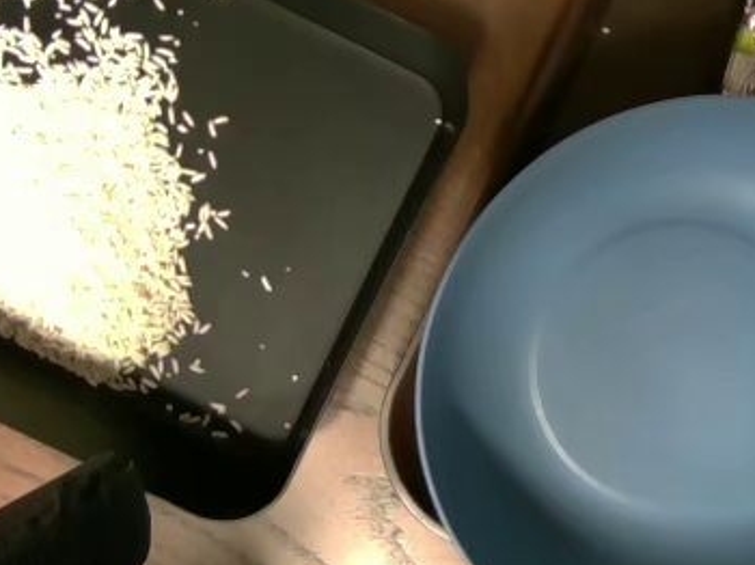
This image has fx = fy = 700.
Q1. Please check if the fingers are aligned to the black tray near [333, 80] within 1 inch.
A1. No

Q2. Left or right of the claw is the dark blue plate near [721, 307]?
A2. Right

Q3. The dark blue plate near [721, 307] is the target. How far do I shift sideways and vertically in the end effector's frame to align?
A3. Right 4.0 inches; down 2.9 inches

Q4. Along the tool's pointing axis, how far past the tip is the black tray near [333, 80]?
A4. 7.9 inches

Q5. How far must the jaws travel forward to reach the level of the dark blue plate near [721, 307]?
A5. 6.6 inches

